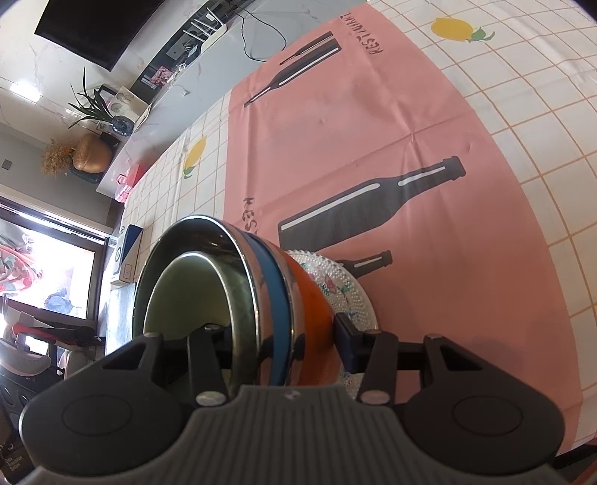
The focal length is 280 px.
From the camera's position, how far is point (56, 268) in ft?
6.48

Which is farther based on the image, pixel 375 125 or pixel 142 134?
pixel 142 134

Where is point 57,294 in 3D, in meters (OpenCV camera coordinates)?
(-2.398, 0.431, 2.057)

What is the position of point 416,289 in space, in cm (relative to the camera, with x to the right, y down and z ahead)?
(8.2, 2.5, 17.3)

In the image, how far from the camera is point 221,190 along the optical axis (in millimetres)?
353

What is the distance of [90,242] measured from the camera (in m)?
2.07

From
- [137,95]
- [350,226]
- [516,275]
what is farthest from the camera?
[137,95]

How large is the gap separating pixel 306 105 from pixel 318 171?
0.353 ft

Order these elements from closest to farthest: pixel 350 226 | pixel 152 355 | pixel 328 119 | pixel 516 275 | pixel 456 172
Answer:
pixel 152 355 < pixel 516 275 < pixel 456 172 < pixel 350 226 < pixel 328 119

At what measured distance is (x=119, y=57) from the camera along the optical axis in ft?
3.57

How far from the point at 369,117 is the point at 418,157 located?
0.07 metres

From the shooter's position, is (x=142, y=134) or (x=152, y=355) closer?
(x=152, y=355)

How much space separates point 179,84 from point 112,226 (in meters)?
1.52

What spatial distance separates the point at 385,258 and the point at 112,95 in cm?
206.6

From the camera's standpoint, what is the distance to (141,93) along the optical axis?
145.6cm

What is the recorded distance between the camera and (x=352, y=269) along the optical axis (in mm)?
208

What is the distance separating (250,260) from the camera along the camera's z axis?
0.355 feet

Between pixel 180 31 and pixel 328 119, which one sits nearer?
pixel 328 119

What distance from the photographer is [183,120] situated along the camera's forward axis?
1.49 m

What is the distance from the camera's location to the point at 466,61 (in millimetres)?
183

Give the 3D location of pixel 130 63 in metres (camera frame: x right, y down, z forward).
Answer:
(-1.026, -1.176, 1.231)

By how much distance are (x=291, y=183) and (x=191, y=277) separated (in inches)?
6.29

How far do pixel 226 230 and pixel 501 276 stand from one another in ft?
0.53
